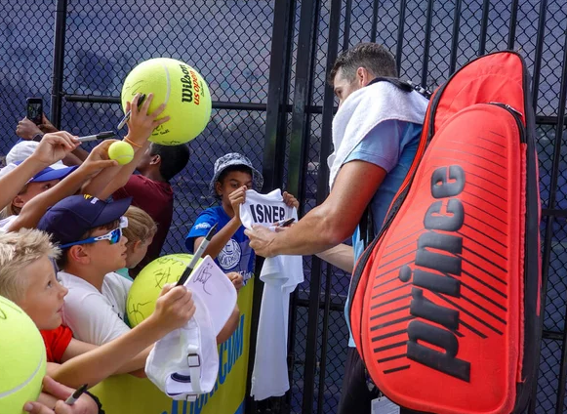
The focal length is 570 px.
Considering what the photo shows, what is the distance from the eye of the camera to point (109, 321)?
1.69 m

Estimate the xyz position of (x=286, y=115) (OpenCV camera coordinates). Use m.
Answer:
(0.02, -0.52, 3.27)

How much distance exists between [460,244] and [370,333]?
288 millimetres

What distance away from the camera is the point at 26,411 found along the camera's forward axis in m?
1.10

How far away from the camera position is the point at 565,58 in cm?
300

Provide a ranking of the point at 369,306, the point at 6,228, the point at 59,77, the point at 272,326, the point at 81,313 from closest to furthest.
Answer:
the point at 369,306 → the point at 81,313 → the point at 6,228 → the point at 272,326 → the point at 59,77

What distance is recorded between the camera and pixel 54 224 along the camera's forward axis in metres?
1.90

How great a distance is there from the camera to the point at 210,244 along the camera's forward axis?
281cm

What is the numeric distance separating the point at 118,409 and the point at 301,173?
76.7 inches

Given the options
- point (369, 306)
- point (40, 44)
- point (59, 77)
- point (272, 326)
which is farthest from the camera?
point (40, 44)

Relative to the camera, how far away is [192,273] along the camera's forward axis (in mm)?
1429

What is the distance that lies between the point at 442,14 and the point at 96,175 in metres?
6.74

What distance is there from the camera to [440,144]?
1.39 meters

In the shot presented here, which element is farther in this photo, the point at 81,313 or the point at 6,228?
the point at 6,228

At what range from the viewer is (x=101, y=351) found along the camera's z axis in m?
1.40

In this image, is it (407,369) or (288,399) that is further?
(288,399)

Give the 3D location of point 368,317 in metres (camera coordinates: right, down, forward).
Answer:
(0.20, 0.26, 1.34)

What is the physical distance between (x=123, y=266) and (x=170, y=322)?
0.67 metres

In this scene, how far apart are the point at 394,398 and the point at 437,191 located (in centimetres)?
48

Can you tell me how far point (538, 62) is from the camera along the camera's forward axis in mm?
2968

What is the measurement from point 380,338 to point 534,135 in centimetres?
62

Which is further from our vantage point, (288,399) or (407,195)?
(288,399)

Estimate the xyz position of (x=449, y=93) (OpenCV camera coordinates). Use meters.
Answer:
(0.44, -0.30, 1.51)
